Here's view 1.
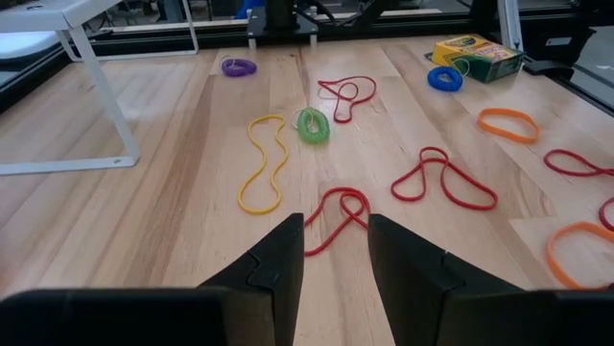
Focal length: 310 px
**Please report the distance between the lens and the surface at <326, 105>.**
37.9cm

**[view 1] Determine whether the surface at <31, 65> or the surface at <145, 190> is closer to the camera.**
The surface at <145, 190>

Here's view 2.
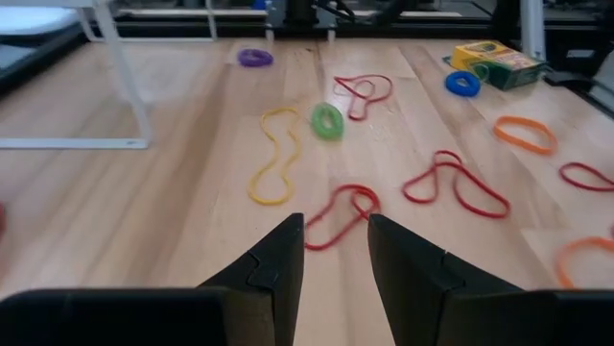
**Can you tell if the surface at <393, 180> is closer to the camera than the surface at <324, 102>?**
Yes

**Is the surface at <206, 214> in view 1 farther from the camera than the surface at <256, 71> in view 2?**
No

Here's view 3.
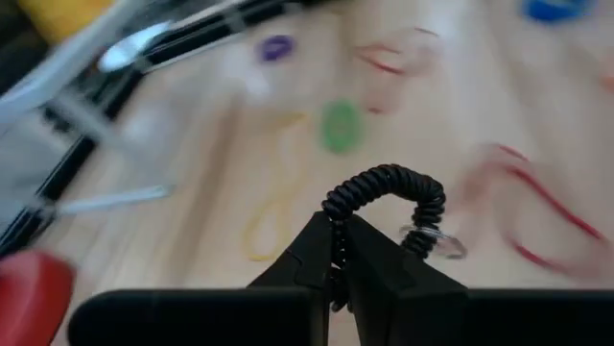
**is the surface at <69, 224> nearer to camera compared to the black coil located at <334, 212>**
No

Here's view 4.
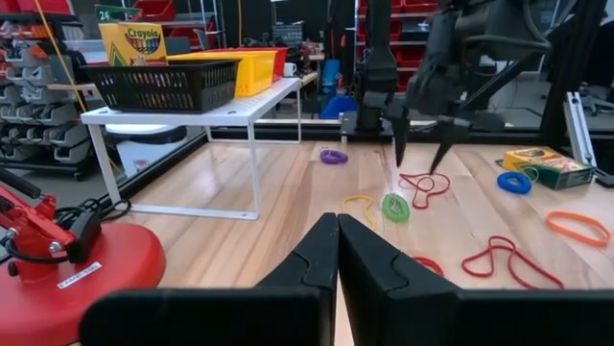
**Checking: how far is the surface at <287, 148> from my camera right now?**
65.5cm

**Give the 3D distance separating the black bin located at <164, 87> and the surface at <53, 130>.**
275.7cm

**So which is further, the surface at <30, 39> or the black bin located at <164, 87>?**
The surface at <30, 39>

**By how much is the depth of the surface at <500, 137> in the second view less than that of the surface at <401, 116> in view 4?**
10.0cm

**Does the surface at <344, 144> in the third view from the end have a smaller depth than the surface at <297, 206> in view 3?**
No

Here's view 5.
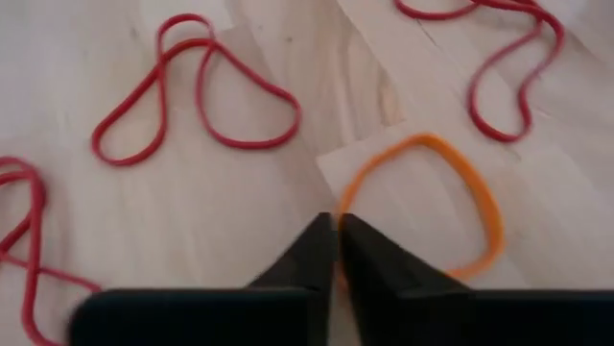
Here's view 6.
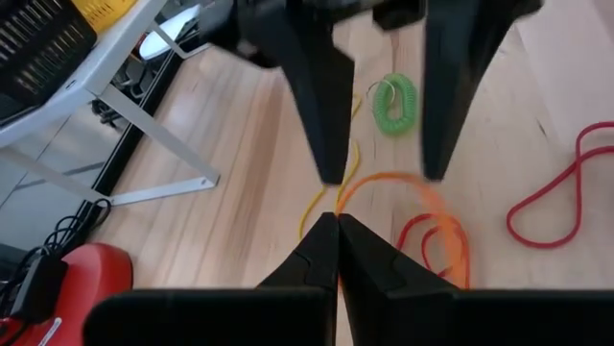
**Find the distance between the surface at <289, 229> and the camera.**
23.2cm

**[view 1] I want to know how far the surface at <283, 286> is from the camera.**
7.0cm

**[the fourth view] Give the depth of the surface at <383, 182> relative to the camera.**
49.3cm

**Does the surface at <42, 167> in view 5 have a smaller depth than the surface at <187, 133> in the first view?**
Yes

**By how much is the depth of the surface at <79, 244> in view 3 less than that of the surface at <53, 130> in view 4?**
206.3cm

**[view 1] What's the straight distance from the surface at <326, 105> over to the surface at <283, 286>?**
33.0cm

